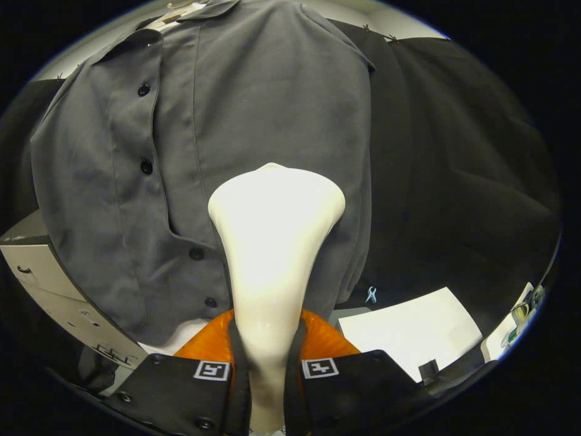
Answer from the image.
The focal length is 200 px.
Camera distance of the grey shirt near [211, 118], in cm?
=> Roughly 17.1 centimeters.
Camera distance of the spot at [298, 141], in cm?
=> Roughly 19.0 centimeters.
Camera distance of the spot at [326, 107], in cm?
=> Roughly 18.4 centimeters.
